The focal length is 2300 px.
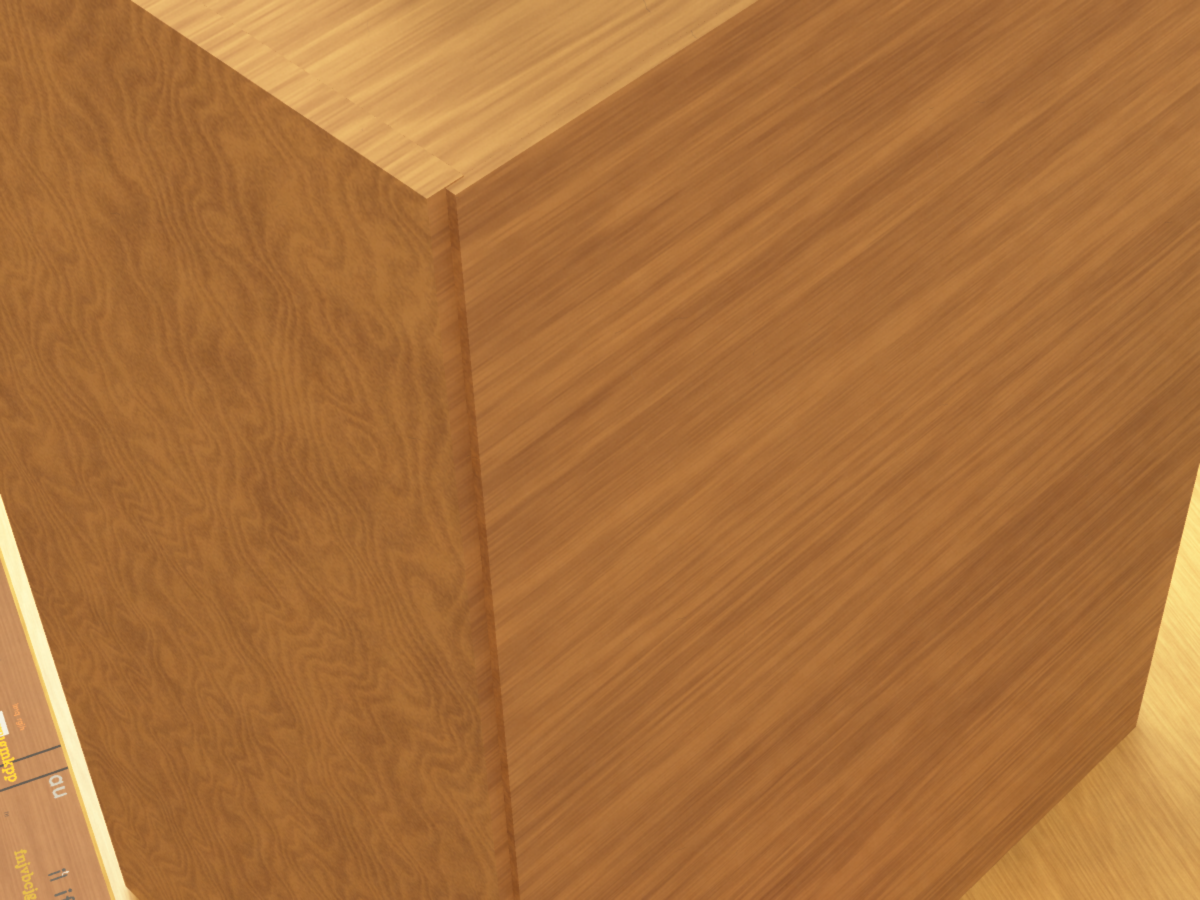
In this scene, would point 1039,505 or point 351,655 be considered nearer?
point 351,655

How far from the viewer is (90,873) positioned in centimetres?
201.6

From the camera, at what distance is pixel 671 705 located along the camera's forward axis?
0.778 metres

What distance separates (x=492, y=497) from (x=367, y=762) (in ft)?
0.635

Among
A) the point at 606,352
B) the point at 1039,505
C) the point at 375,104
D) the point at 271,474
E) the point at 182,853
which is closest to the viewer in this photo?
the point at 375,104

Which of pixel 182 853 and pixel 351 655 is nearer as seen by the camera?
pixel 351 655

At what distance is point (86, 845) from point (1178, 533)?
1.239 metres

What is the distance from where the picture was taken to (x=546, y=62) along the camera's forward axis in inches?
22.86

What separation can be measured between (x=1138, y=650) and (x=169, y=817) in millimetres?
475

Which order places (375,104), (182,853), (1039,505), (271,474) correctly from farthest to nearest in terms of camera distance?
1. (182,853)
2. (1039,505)
3. (271,474)
4. (375,104)

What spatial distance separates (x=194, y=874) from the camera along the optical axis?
103.8 cm

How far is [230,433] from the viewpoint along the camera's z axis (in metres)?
0.716

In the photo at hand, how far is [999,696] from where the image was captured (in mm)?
1017

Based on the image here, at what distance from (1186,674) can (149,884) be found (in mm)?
548

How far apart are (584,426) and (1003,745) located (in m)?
0.477

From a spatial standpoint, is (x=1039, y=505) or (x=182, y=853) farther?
(x=182, y=853)

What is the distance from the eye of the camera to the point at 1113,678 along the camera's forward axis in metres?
1.127

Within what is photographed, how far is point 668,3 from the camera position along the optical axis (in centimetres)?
59.6

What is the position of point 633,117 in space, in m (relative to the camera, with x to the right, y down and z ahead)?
(0.008, -0.084, 0.583)

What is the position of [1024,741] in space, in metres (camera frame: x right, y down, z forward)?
(0.199, 0.136, 1.076)

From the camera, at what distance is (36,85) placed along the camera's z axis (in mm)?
679

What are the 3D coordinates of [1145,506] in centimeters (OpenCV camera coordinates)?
(24.4, 2.5, 102.8)

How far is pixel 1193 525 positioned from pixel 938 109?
0.655m
